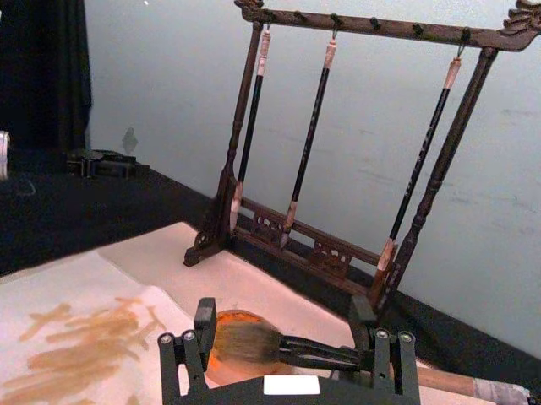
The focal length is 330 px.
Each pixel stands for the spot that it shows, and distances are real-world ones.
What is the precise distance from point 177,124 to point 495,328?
2.288ft

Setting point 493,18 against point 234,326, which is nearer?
point 234,326

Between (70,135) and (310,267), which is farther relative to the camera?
(70,135)

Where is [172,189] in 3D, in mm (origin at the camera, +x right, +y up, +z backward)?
(-214, 30, -737)

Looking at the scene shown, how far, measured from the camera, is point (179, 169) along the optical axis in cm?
78.2

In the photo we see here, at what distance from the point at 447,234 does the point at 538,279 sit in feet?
0.379

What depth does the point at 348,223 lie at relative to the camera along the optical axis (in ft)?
1.829

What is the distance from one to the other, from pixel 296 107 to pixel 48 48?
717 mm

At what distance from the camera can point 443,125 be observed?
1.468 feet

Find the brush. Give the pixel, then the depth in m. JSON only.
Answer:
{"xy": [254, 342], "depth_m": 0.316}

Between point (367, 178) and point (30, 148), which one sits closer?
point (367, 178)

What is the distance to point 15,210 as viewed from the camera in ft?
1.752

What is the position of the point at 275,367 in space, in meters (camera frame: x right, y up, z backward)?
(0.006, -0.154, -0.309)

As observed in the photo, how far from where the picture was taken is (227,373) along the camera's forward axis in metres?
0.304

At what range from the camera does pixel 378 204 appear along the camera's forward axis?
0.522 meters

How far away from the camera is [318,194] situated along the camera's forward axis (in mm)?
580

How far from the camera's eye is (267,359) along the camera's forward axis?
0.307 metres

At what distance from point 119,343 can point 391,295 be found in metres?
0.285
